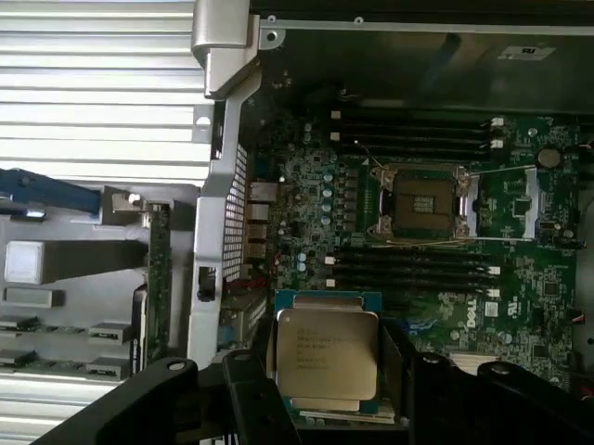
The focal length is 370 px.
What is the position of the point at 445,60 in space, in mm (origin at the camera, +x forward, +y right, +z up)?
(248, 103, 114)

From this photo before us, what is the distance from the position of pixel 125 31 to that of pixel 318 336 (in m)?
0.417

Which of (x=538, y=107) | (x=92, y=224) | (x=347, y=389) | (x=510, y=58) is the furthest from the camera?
(x=92, y=224)

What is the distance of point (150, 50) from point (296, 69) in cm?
21.0

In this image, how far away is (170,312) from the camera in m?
0.357

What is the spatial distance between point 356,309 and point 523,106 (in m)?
0.297

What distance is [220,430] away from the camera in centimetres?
10.0

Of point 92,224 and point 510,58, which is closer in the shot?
point 510,58

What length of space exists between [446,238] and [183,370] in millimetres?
303

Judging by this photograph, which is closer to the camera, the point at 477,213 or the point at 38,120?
the point at 477,213

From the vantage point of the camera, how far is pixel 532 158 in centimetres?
34.2

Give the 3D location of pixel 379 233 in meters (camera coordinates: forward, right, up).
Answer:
(0.344, 0.078, -0.006)

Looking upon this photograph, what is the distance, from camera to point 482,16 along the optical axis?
201mm

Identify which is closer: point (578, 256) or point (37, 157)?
point (578, 256)

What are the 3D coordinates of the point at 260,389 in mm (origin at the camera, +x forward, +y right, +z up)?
(84, -8, -38)

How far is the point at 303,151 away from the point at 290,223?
7.2cm

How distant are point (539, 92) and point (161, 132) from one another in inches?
14.02

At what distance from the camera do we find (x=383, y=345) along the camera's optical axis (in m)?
0.132

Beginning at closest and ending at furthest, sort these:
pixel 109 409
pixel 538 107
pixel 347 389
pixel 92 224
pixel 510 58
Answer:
1. pixel 109 409
2. pixel 347 389
3. pixel 510 58
4. pixel 538 107
5. pixel 92 224

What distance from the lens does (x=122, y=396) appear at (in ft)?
0.266

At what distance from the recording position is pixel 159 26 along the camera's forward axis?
1.300ft

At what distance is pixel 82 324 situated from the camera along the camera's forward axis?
14.86 inches

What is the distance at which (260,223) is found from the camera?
33.9 cm
